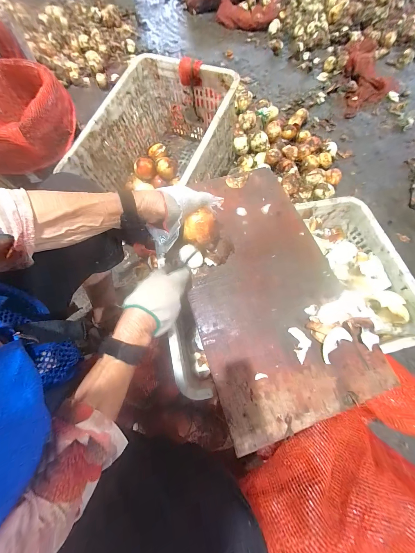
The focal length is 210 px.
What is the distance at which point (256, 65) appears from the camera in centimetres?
128.2

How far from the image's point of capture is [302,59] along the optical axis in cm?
125.6

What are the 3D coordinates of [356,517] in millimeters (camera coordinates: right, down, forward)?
(193, 314, 272)

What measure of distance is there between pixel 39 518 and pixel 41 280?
0.393 metres

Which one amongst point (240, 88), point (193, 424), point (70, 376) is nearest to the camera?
point (70, 376)

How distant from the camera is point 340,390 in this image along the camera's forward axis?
350 millimetres

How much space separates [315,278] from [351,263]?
13.7 centimetres

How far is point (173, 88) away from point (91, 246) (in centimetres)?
66.2

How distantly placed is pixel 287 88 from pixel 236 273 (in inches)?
60.22

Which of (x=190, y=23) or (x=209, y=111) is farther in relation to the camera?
(x=190, y=23)

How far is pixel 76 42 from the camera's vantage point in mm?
1232

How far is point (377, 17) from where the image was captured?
1.298 meters

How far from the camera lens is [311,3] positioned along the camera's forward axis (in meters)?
1.363

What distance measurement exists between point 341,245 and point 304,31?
5.641 ft

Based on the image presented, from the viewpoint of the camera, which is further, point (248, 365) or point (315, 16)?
point (315, 16)

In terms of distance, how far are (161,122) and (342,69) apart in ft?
3.959

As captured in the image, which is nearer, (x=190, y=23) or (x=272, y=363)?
(x=272, y=363)

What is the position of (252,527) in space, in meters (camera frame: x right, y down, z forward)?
(0.046, 0.255, 0.212)

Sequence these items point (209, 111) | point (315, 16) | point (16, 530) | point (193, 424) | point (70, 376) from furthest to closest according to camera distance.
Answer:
point (315, 16) → point (209, 111) → point (193, 424) → point (70, 376) → point (16, 530)

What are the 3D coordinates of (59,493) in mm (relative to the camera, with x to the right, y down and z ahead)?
(-142, 209, 201)

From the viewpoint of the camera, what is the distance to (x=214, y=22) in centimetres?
139.5

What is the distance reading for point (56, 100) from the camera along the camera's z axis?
0.537 m

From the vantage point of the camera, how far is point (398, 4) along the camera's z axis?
4.755 ft
